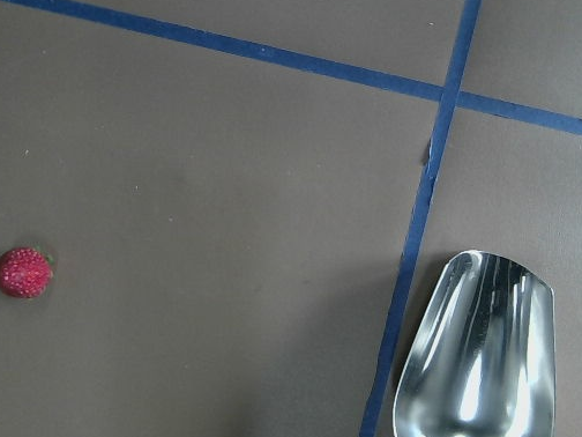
lens-to-surface at [215, 64] distance (centimetres) = 34.5
the surface at [178, 286] depth value (centimetres) = 35.3
depth of the surface at [343, 75] (centimetres) = 34.2
viewer distance to the strawberry at [23, 273] (centimetres) = 33.1
the surface at [178, 286] ↔ the strawberry at [23, 273] distance (centimetres) = 9.2
Distance (the surface at [343, 75], the steel scoop at [477, 399]) (centimetres) = 22.0
